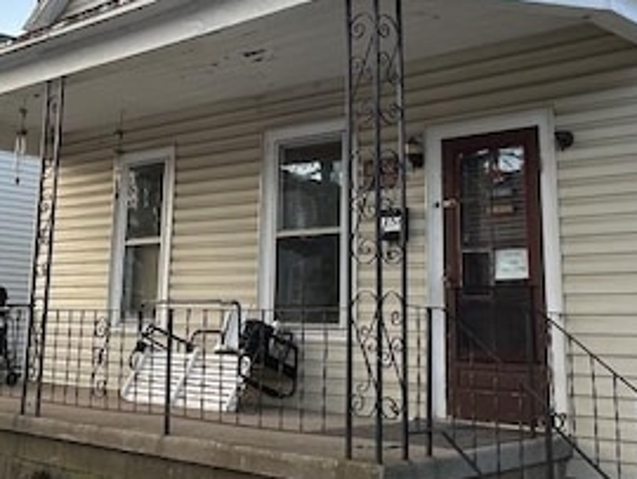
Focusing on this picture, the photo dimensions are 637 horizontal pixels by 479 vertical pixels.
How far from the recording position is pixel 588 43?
19.5 feet

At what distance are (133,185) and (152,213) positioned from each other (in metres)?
0.45

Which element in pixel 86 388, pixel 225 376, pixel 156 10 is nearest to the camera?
pixel 156 10

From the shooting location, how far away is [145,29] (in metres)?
6.00

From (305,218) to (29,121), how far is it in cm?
322

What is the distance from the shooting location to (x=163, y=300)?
855 centimetres

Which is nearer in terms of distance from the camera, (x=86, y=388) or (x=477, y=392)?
(x=477, y=392)

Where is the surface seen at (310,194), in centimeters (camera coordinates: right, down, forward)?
(-7, -40, 771)

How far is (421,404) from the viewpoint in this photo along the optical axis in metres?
6.56

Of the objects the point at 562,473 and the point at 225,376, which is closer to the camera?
the point at 562,473

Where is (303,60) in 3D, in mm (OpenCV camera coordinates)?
(-119, -1387, 6749)

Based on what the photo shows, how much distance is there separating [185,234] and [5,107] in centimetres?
205

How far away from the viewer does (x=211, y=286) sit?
8339 millimetres

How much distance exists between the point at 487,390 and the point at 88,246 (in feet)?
16.4

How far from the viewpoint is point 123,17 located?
19.6ft

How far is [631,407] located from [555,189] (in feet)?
4.72

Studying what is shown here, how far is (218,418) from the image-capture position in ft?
21.2

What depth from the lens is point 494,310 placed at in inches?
251

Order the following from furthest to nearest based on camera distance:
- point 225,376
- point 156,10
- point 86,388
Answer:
point 86,388
point 225,376
point 156,10

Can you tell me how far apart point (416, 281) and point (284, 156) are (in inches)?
73.6

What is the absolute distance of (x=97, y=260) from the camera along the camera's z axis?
955 cm

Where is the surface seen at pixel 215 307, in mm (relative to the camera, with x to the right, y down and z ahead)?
(-936, 596, 8264)
